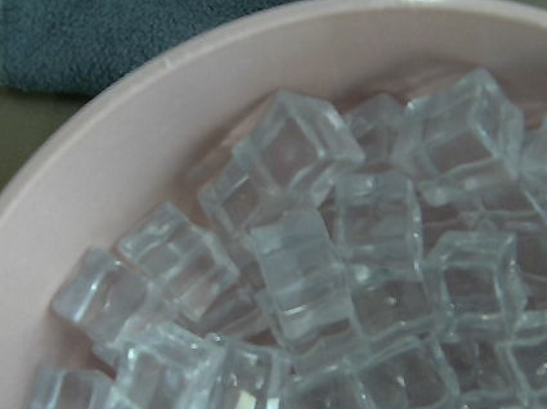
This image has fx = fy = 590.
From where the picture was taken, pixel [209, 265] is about 16.3 centimeters away.
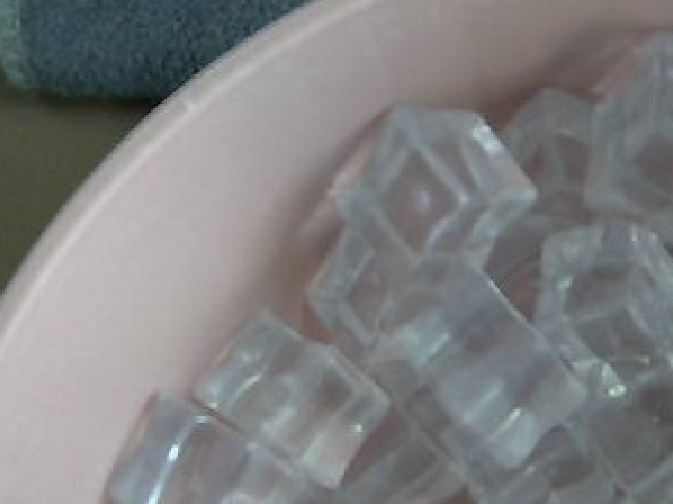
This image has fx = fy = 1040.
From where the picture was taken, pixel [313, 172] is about 17.4 centimeters away.
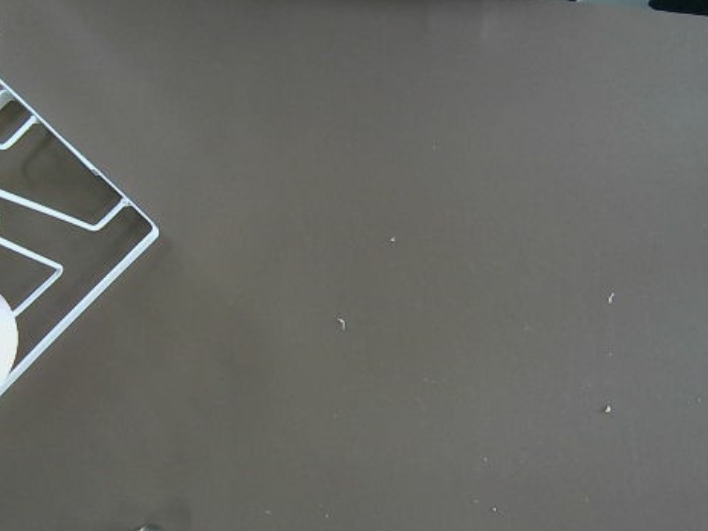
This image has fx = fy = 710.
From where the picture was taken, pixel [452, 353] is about 45.1 centimeters away.
